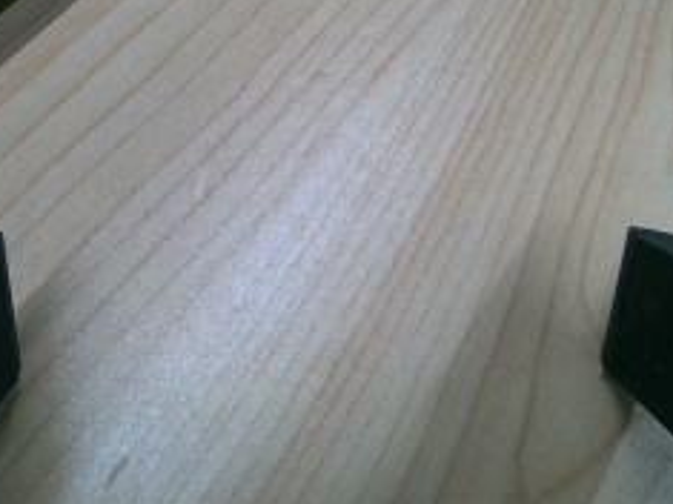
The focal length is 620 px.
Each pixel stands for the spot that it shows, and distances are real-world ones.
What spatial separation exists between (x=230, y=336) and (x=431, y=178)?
0.177ft

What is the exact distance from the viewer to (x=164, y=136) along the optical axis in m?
0.131

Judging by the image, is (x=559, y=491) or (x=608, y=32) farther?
(x=608, y=32)

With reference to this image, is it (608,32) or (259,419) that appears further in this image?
(608,32)

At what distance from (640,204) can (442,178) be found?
0.132 ft

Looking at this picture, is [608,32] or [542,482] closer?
[542,482]

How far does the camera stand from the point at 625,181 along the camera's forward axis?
0.140 meters

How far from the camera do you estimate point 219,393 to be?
111 millimetres

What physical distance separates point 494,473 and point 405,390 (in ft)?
0.064

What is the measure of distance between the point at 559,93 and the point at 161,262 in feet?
0.320

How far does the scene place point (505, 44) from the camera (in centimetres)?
15.3

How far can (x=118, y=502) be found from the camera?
0.336 ft

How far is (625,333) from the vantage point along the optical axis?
98 mm

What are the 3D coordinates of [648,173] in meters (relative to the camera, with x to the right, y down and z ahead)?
(0.065, -0.017, 0.142)

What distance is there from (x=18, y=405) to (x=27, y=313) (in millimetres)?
20

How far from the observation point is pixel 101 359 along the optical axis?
11.1 cm

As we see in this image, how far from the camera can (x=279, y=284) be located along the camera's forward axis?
0.121 meters

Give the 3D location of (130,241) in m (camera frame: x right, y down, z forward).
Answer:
(-0.041, -0.002, 0.120)

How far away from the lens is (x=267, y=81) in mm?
140

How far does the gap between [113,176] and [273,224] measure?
0.036 m

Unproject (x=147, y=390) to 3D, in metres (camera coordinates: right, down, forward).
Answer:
(-0.034, 0.025, 0.110)
